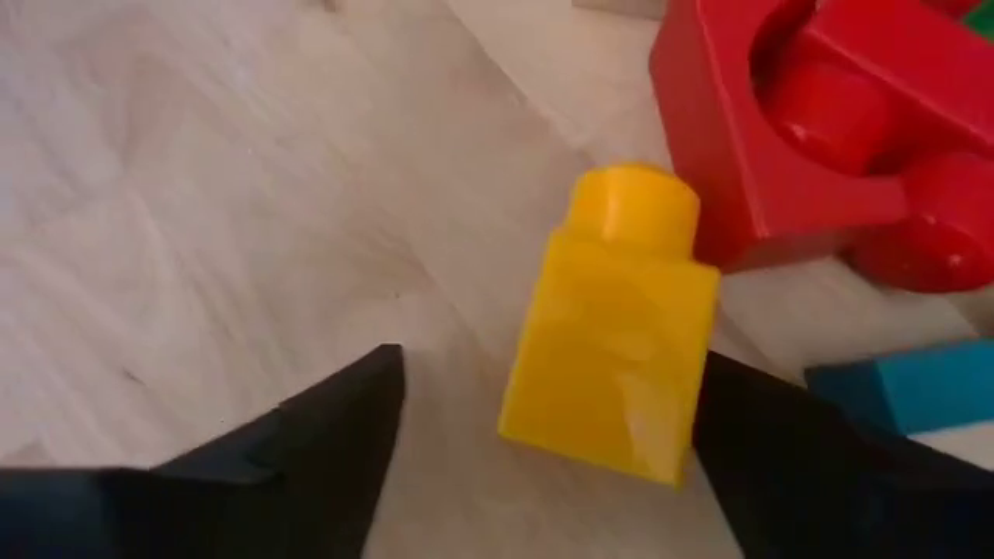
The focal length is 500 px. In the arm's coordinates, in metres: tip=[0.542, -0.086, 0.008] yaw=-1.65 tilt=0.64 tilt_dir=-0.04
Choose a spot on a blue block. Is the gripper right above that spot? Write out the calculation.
Blue block: pixel (917, 390)
Going straight down, the gripper lands at: (547, 372)
Offset right in the picture ≈ 0.066 m
Offset up in the picture ≈ -0.006 m
Picture right, in the arm's axes = (cos(yaw), sin(yaw)) = (cos(-1.65), sin(-1.65)) = (-0.079, -0.997)
Picture up, in the arm's axes = (-sin(yaw), cos(yaw)) = (0.997, -0.079)
Move = offset right · picture right + offset up · picture up = 0.066 · (-0.079, -0.997) + (-0.006) · (0.997, -0.079) = (-0.011, -0.065) m
Goal = tip + move = (0.542, -0.086) + (-0.011, -0.065) = (0.531, -0.151) m
Length of the move = √((-0.011)² + (-0.065)²) = 0.066 m
Lined up (within 0.02 m)? 0.066 ≥ 0.02, so no
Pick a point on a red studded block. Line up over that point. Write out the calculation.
Red studded block: pixel (808, 142)
Going straight down, the gripper lands at: (547, 372)
Offset right in the picture ≈ 0.048 m
Offset up in the picture ≈ 0.039 m
Picture right, in the arm's axes = (cos(yaw), sin(yaw)) = (cos(-1.65), sin(-1.65)) = (-0.079, -0.997)
Picture up, in the arm's axes = (-sin(yaw), cos(yaw)) = (0.997, -0.079)
Move = offset right · picture right + offset up · picture up = 0.048 · (-0.079, -0.997) + 0.039 · (0.997, -0.079) = (0.035, -0.051) m
Goal = tip + move = (0.542, -0.086) + (0.035, -0.051) = (0.577, -0.137) m
Length of the move = √(0.035² + (-0.051)²) = 0.062 m
Lined up to begin with (within 0.02 m)? 0.062 ≥ 0.02, so no
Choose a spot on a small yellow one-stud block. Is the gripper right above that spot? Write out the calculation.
Small yellow one-stud block: pixel (614, 350)
Going straight down, the gripper lands at: (547, 372)
Offset right in the picture ≈ 0.010 m
Offset up in the picture ≈ 0.001 m
Picture right, in the arm's axes = (cos(yaw), sin(yaw)) = (cos(-1.65), sin(-1.65)) = (-0.079, -0.997)
Picture up, in the arm's axes = (-sin(yaw), cos(yaw)) = (0.997, -0.079)
Move = offset right · picture right + offset up · picture up = 0.010 · (-0.079, -0.997) + 0.001 · (0.997, -0.079) = (0.000, -0.010) m
Goal = tip + move = (0.542, -0.086) + (0.000, -0.010) = (0.542, -0.096) m
Length of the move = √(0.000² + (-0.010)²) = 0.010 m
Lined up (within 0.02 m)? 0.010 < 0.02, so yes
